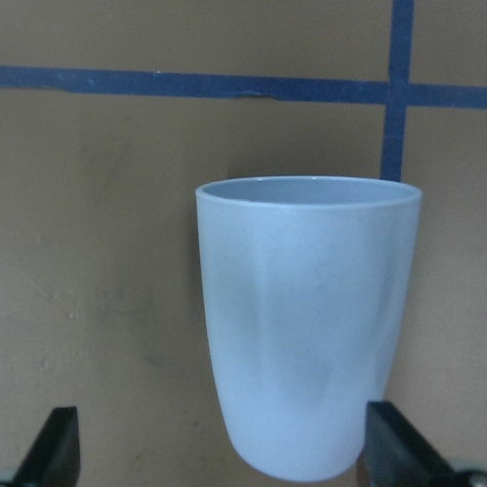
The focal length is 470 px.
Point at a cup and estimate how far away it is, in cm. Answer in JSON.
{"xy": [306, 254], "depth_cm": 13.9}
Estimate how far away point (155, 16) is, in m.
0.197
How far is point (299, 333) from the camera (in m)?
0.148
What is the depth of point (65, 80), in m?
0.197
